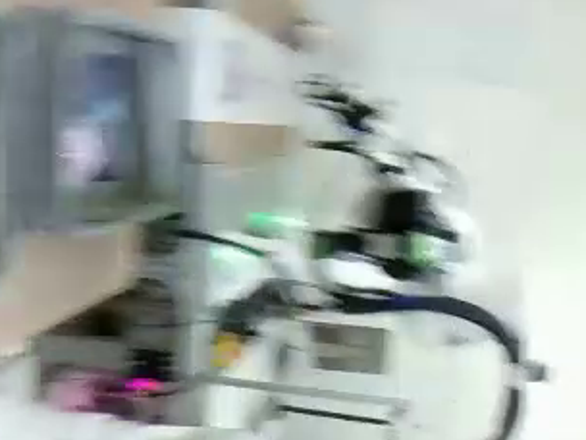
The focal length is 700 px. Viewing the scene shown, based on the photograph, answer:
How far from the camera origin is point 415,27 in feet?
10.742

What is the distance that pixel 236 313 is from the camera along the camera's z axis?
6.854 feet

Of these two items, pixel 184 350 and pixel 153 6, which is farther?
pixel 184 350

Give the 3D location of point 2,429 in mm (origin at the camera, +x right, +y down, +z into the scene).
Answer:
(-372, 259, 813)

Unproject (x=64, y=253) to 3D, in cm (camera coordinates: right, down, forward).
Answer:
(-26.7, 3.5, 79.3)

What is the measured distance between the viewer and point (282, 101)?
2.642m

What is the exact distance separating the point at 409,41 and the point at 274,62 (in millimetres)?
1095

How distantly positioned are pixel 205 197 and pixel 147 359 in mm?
527

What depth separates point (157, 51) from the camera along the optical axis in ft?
2.810

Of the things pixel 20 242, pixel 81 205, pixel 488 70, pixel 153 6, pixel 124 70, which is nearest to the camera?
pixel 20 242

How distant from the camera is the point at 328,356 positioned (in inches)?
115.14

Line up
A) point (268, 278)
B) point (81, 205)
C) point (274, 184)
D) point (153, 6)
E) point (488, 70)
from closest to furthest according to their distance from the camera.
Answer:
point (81, 205) → point (153, 6) → point (268, 278) → point (274, 184) → point (488, 70)

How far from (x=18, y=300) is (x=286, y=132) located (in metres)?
2.131

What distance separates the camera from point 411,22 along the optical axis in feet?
10.739

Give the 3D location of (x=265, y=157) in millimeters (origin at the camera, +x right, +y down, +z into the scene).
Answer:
(-97, -222, 2461)

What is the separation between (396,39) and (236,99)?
153.5 centimetres

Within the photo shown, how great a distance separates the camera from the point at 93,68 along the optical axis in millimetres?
788

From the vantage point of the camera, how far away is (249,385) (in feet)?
6.774

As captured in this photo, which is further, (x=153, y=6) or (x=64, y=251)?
(x=153, y=6)

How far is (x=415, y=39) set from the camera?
3.276 m

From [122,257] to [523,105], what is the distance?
2.657 m

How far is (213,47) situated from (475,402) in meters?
2.294

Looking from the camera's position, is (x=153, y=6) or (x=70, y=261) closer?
(x=70, y=261)
